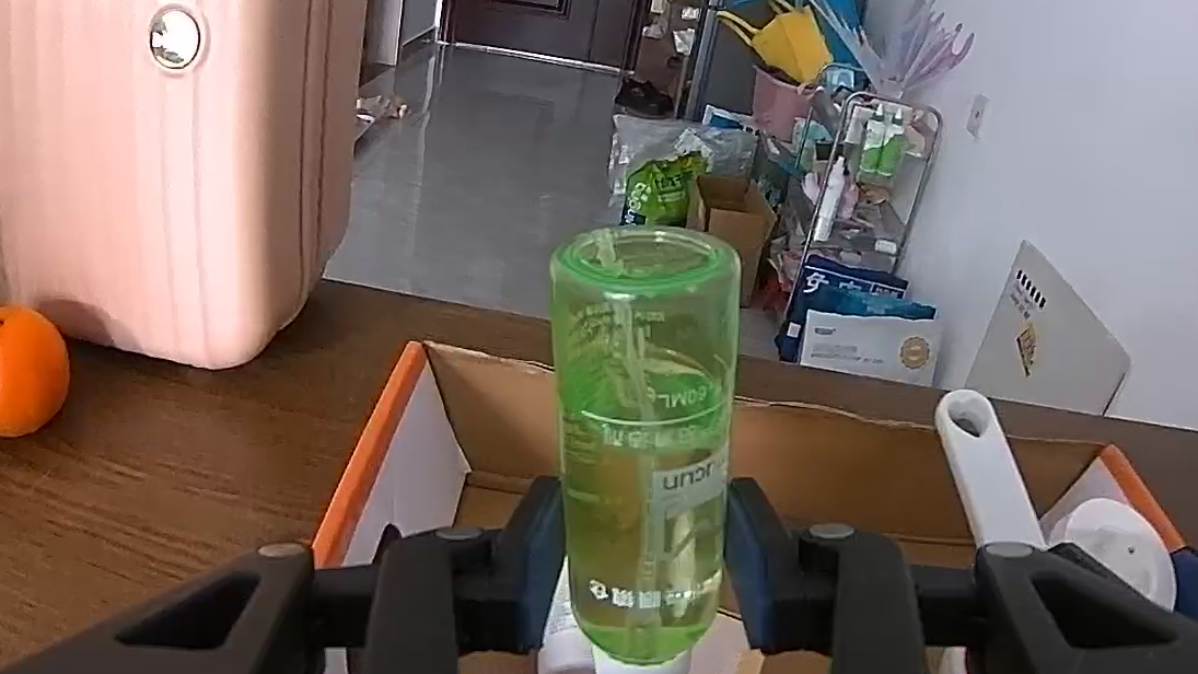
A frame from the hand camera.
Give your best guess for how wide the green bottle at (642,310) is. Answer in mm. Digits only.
26

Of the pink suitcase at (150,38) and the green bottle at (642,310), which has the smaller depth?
green bottle

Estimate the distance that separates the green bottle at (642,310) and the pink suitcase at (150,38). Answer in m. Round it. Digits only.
0.29

